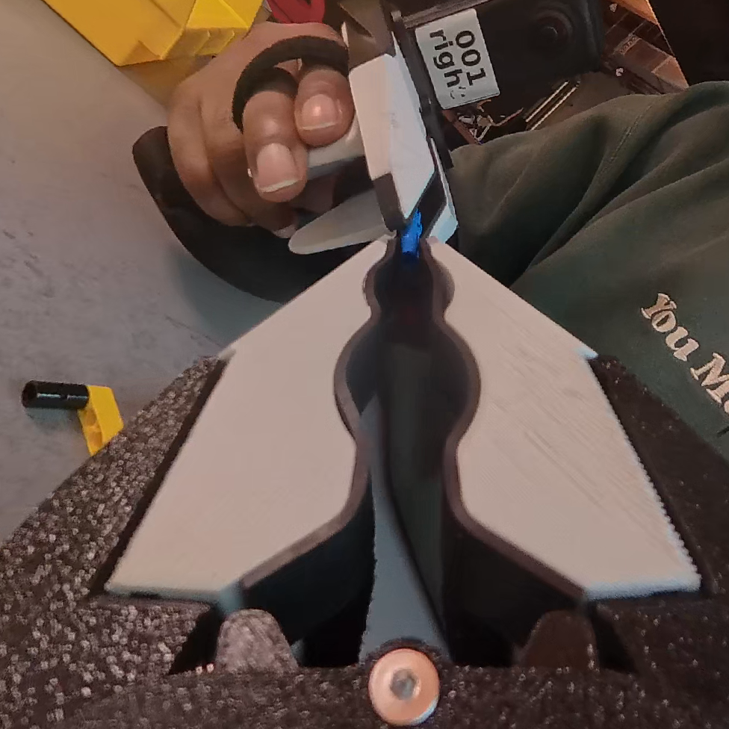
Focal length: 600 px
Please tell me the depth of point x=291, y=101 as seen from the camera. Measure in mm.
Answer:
roughly 187 mm
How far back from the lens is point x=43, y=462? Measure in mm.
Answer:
roughly 181 mm
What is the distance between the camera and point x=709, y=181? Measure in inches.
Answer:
roughly 12.2 in
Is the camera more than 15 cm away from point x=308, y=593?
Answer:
no
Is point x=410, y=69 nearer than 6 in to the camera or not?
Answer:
no
